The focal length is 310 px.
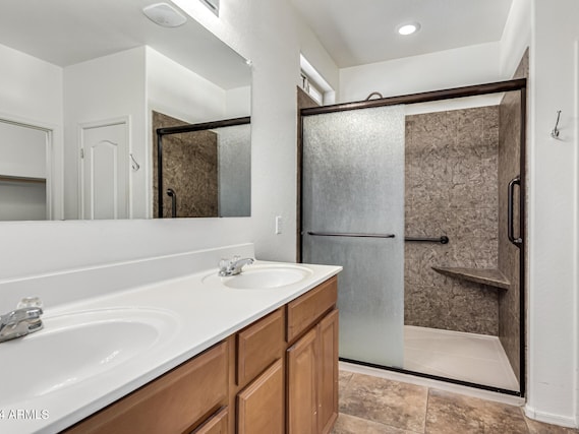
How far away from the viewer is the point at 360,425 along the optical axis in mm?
1664

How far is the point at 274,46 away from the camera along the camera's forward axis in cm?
205

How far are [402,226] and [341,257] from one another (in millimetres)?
489

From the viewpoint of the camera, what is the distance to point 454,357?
2.37 meters

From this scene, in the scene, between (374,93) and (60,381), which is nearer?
(60,381)

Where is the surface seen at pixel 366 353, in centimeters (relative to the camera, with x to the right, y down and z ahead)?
(55, 97, 219)

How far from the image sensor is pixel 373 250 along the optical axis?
212cm

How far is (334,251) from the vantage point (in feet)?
7.43

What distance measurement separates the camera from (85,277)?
0.99 m

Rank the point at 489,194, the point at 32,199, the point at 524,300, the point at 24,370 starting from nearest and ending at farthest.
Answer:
the point at 24,370 → the point at 32,199 → the point at 524,300 → the point at 489,194

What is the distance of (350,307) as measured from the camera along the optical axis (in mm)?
2211

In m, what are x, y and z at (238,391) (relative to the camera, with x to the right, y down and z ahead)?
(-0.14, 0.48, 0.86)

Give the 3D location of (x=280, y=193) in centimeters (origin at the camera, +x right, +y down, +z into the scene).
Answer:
(-6, -16, 212)

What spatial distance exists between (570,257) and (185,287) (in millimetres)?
1937

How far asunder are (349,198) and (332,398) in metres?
1.24

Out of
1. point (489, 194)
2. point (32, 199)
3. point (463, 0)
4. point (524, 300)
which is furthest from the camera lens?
point (489, 194)

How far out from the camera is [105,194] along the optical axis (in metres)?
1.09

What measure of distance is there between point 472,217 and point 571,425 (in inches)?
63.5

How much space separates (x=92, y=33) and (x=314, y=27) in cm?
195

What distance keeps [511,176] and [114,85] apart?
7.89 ft

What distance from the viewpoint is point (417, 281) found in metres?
2.97

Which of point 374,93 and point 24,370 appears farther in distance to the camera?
point 374,93

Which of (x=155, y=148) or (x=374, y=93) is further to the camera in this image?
(x=374, y=93)
